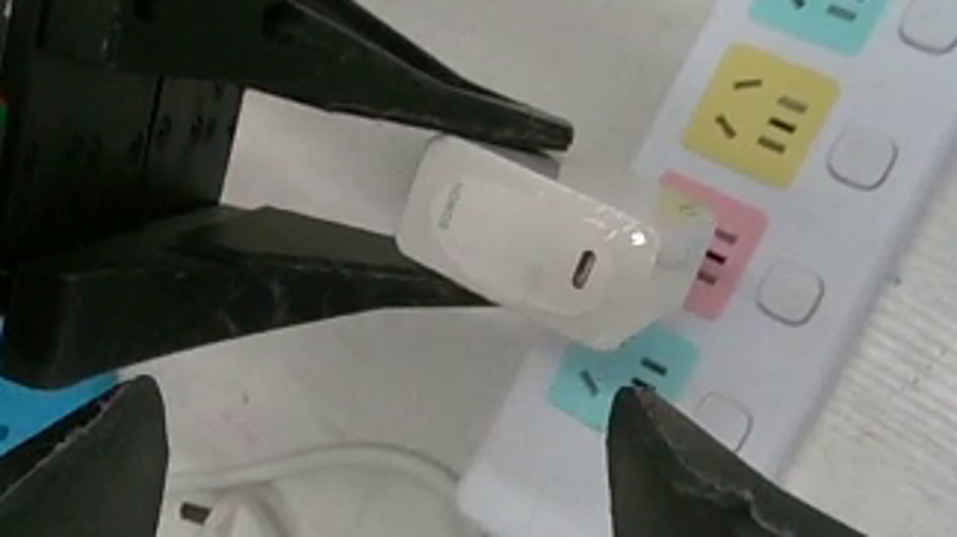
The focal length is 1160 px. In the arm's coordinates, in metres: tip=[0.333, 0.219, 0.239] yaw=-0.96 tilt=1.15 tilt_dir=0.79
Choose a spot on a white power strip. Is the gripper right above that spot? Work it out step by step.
White power strip: pixel (828, 92)
Spot straight below the gripper: (689, 493)
Error right in the picture ≈ 0.049 m
Error up in the picture ≈ 0.107 m
Picture right, in the arm's axes = (cos(yaw), sin(yaw)) = (cos(-0.96), sin(-0.96)) = (0.574, -0.819)
Picture up, in the arm's axes = (-sin(yaw), cos(yaw)) = (0.819, 0.574)
Move = error right * picture right + error up * picture up = 0.049 * (0.574, -0.819) + 0.107 * (0.819, 0.574) = (0.116, 0.021) m
Goal = tip + move = (0.333, 0.219) + (0.116, 0.021) = (0.449, 0.240) m
Distance to move = sqrt(0.116^2 + 0.021^2) = 0.118 m
Lined up (within 0.02 m)? 0.118 >= 0.02, so no
